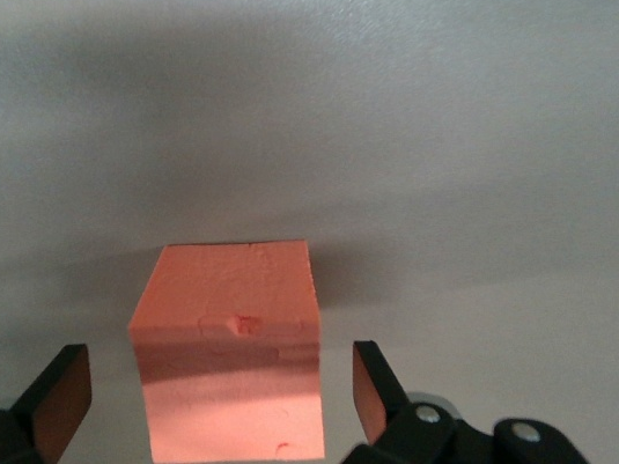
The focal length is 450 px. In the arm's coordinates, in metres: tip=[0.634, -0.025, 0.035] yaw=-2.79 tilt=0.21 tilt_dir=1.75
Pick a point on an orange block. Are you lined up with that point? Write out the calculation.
Orange block: at (231, 361)
Where the gripper would land: (222, 351)
Error right in the picture ≈ 0.005 m
Error up in the picture ≈ 0.012 m, ignoring height (the point only appears below the landing spot because of the viewpoint)
Picture right, in the arm's axes = (cos(yaw), sin(yaw)) = (cos(-2.79), sin(-2.79)) = (-0.939, -0.344)
Picture up, in the arm's axes = (-sin(yaw), cos(yaw)) = (0.344, -0.939)
Move = error right × picture right + error up × picture up = 0.005 × (-0.939, -0.344) + 0.012 × (0.344, -0.939) = (-0.001, -0.013) m
New position = tip + move = (0.634, -0.025) + (-0.001, -0.013) = (0.633, -0.038) m
Distance to move = √((-0.001)² + (-0.013)²) = 0.013 m
Lined up (within 0.02 m)? 0.013 < 0.02, so yes
